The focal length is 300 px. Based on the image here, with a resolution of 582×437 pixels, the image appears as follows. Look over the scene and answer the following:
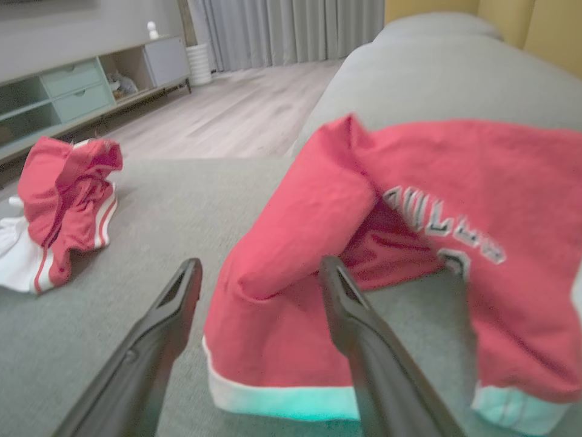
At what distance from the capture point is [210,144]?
62.50 inches

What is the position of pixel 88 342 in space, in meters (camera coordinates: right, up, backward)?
(-0.136, -0.083, -0.181)

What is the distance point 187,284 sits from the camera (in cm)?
9.4

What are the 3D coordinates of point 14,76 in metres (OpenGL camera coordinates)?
(-1.559, 0.816, -1.544)

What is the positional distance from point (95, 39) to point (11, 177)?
1279 mm

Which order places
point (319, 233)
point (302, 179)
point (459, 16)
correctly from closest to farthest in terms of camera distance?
point (319, 233)
point (302, 179)
point (459, 16)

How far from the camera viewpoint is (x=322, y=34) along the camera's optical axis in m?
3.23

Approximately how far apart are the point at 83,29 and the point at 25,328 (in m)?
2.72

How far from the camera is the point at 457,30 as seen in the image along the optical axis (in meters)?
1.45

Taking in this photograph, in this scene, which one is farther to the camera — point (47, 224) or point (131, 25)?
point (131, 25)

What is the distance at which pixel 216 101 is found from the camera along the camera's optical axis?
242.8cm

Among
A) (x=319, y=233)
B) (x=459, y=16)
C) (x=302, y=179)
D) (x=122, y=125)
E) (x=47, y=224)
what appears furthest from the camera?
(x=122, y=125)

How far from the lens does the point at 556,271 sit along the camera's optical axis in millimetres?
148

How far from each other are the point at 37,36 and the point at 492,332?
8.770 ft

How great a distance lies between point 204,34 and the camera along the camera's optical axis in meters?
3.26

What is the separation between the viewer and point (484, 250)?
14.8 centimetres

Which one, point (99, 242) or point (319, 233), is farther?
point (99, 242)

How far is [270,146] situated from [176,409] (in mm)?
1388

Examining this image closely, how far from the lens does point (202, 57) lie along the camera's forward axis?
2.96 metres

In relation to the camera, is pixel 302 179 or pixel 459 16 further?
pixel 459 16

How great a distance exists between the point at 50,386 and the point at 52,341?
0.04 metres

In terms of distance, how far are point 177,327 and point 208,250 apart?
0.514ft

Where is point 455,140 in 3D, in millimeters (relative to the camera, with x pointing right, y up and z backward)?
(96, 45, -189)
